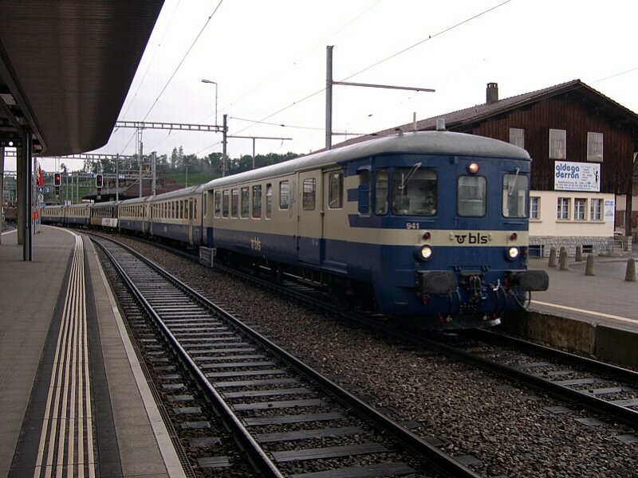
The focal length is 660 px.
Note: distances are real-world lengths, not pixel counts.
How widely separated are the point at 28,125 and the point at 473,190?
654 inches

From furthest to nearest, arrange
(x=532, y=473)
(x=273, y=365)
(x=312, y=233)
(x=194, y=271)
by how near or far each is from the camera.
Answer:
(x=194, y=271), (x=312, y=233), (x=273, y=365), (x=532, y=473)

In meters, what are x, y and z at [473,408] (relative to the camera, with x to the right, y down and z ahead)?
(1.50, 1.65, 6.44)

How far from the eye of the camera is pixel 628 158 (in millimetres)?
30578

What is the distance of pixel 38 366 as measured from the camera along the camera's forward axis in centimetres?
729

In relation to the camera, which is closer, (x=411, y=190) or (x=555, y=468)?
(x=555, y=468)

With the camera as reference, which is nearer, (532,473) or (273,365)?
(532,473)

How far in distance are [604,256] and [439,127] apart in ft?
71.7

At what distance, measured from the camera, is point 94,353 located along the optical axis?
807cm

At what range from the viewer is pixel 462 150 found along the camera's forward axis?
9.44 meters

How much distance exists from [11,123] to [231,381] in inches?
656

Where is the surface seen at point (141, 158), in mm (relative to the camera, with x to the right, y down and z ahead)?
(-12291, -5607, 45875)

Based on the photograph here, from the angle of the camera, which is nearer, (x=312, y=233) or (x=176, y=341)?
(x=176, y=341)

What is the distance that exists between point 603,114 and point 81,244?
25319 millimetres

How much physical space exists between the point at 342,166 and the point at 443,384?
4.48 m

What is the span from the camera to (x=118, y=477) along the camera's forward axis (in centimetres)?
428

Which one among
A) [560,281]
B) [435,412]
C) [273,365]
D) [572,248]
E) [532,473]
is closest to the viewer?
[532,473]

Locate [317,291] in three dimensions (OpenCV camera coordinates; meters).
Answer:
(-0.04, 1.18, 14.74)

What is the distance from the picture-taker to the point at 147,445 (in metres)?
4.87

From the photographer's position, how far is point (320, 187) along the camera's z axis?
11680 mm

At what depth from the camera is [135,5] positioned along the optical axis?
935cm

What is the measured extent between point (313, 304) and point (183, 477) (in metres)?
8.56

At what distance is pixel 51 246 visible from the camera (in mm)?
30125
